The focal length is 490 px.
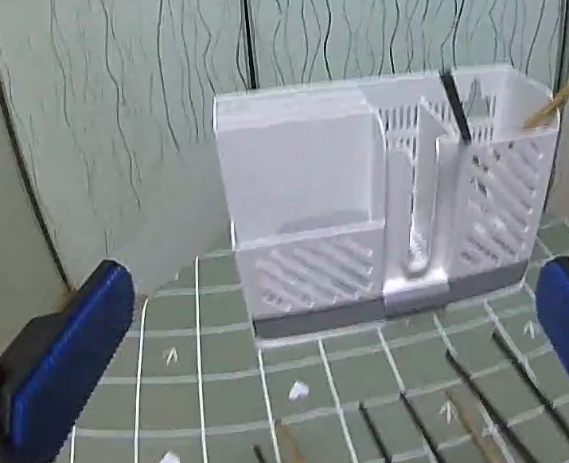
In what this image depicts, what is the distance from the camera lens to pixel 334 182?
326 millimetres

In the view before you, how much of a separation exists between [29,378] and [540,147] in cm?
33.9

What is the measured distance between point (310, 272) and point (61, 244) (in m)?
0.732

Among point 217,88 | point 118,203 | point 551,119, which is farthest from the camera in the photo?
point 118,203

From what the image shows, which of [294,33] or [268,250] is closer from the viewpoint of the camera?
[268,250]

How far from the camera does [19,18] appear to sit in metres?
0.641

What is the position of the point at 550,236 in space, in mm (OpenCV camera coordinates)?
(277, 15, 463)

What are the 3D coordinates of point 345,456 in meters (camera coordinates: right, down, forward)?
(0.037, 0.154, 0.306)

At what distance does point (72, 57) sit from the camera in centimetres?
67.4

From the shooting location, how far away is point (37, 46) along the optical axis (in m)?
0.667

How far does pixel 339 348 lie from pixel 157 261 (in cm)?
59.3

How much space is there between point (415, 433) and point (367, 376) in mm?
62

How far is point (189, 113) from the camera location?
0.710 m

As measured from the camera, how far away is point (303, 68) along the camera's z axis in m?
0.652

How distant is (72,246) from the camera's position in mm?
914

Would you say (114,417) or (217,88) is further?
(217,88)

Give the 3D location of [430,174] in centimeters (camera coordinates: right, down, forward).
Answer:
(9.8, -3.7, 31.8)

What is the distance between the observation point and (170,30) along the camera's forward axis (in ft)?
2.082

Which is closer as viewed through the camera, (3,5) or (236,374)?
(236,374)

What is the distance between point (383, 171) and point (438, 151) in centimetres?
4.0

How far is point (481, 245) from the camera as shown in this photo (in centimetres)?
35.9

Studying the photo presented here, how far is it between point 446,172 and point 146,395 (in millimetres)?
277

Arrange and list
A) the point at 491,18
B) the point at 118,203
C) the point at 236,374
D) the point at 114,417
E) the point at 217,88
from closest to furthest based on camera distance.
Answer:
the point at 114,417, the point at 236,374, the point at 491,18, the point at 217,88, the point at 118,203
